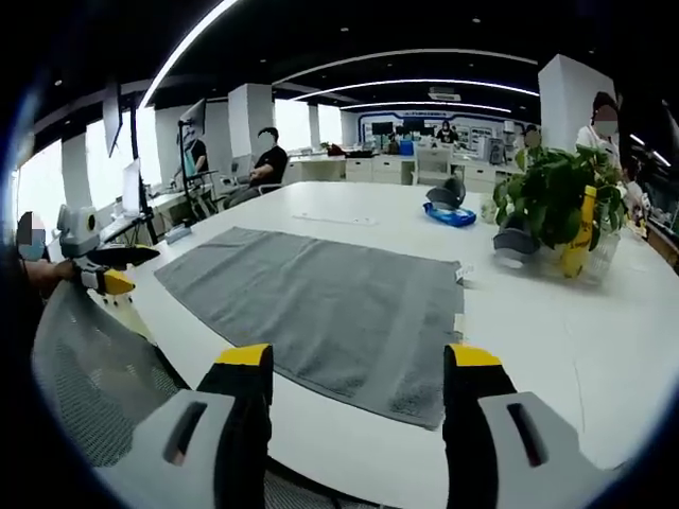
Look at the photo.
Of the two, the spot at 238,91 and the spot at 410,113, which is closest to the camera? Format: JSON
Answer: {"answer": "spot at 238,91"}
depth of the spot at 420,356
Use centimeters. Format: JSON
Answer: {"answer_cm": 24.6}
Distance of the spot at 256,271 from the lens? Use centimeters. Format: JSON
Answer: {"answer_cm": 44.2}
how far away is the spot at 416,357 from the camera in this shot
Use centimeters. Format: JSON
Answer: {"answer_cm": 24.5}
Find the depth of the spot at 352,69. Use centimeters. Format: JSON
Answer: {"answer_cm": 381.7}
